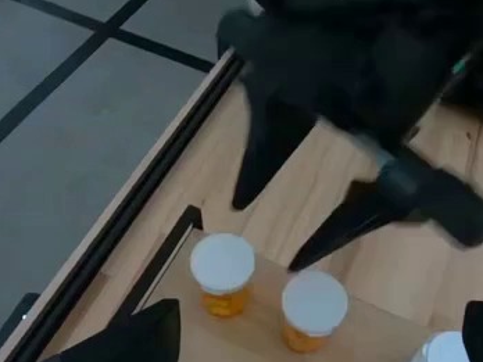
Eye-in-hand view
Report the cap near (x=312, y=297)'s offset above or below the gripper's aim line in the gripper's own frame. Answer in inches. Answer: Down by 3.3 inches.
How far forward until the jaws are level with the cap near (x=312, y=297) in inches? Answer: 7.3 inches.
